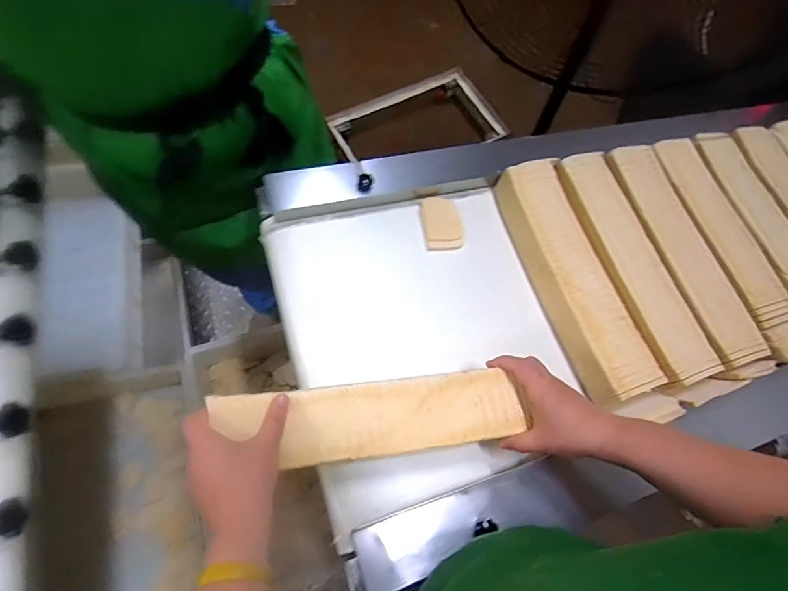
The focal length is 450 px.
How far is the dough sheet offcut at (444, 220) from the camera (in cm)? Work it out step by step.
Opposite edges: (440, 196), (440, 251)
True span ≈ 7.9 cm
Apparent span = 251 - 196 = 55 px
Distance from the camera = focal length * true span / apparent span = 450 * 7.9 / 55 = 64.6 cm
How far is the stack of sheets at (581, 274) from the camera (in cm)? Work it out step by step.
Opposite edges: (511, 166), (631, 396)
True span ≈ 35.7 cm
Apparent span = sqrt((631 - 511)^2 + (396 - 166)^2) = 259 px
Distance from the camera = focal length * true span / apparent span = 450 * 35.7 / 259 = 62.0 cm
